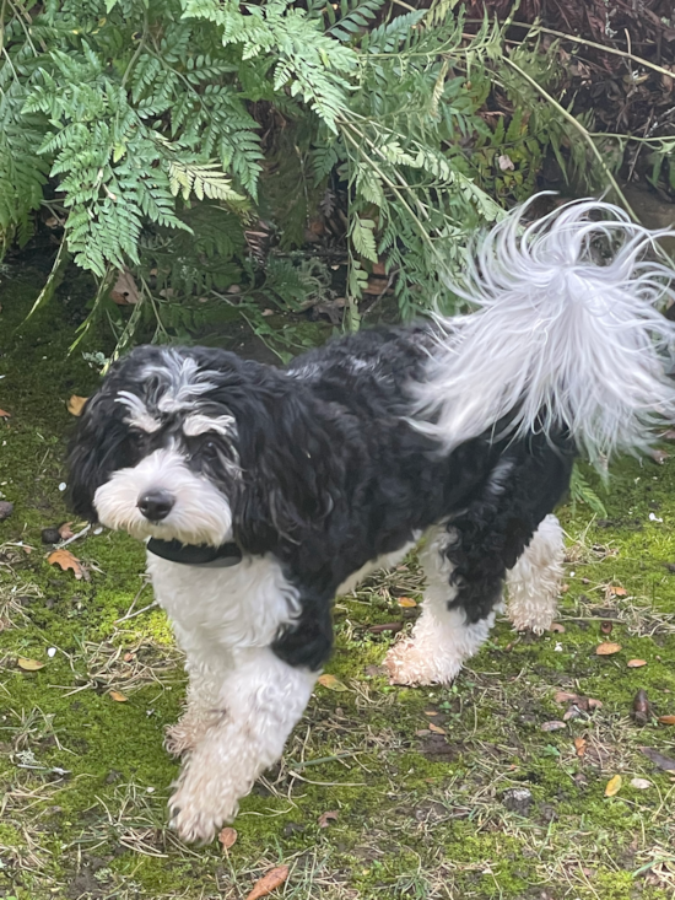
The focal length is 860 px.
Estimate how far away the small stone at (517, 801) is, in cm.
284.4
